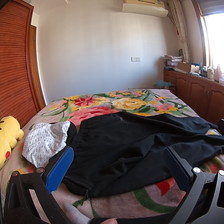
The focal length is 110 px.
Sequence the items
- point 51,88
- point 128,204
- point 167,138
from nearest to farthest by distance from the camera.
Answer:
1. point 128,204
2. point 167,138
3. point 51,88

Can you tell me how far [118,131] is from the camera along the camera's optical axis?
0.49 metres

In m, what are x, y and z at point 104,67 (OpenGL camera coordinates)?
(-0.143, 0.830, -1.881)

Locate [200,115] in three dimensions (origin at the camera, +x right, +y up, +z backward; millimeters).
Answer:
(1167, -27, -1052)

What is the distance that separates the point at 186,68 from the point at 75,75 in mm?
1936

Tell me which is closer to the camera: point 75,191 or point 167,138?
point 75,191

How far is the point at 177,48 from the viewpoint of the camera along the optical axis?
169.0cm

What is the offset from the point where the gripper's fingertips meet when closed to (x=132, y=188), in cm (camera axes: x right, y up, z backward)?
(4.5, -17.2, -11.1)

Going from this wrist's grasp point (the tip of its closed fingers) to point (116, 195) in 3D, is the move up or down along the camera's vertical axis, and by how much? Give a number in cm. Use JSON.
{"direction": "down", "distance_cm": 19.0}

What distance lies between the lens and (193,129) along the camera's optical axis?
42.5cm

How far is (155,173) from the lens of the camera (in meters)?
0.27

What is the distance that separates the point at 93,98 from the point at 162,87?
1.18m

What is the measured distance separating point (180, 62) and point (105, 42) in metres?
1.34

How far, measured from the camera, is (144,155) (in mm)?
325

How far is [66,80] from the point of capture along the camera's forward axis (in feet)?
6.39

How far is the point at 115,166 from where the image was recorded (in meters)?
0.30

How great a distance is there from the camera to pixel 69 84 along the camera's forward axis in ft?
6.49

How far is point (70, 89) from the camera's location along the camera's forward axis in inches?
79.59

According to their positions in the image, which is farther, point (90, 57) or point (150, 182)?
point (90, 57)

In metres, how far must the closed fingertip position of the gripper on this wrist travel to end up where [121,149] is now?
0.27

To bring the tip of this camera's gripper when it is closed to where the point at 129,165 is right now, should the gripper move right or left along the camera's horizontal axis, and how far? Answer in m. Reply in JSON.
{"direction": "right", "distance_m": 0.044}

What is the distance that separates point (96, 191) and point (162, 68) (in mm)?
2260

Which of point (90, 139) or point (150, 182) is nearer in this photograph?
point (150, 182)

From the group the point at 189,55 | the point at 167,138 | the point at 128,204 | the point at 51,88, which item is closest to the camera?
the point at 128,204

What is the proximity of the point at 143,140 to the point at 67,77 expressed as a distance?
201.8 centimetres

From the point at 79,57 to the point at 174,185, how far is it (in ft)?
7.09

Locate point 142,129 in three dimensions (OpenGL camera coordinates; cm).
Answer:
(14.5, -8.4, -49.4)
